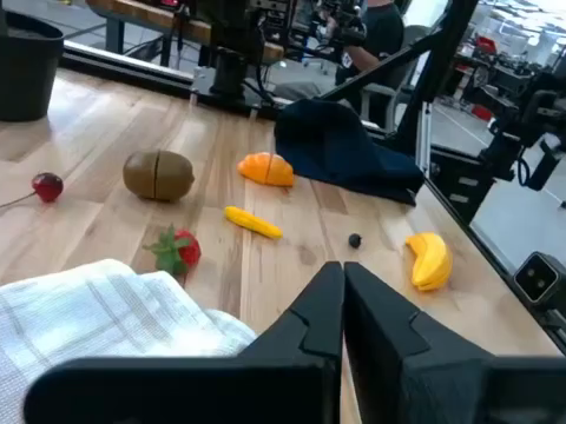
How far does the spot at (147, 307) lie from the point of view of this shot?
About 0.243 metres from the camera.
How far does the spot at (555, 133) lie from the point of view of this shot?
About 0.709 metres from the camera.
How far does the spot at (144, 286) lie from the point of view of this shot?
About 0.250 metres from the camera.
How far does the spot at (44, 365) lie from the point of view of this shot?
About 0.202 metres from the camera.
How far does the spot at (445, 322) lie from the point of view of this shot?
About 0.348 metres from the camera.
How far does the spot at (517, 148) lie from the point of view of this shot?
About 0.801 metres from the camera.
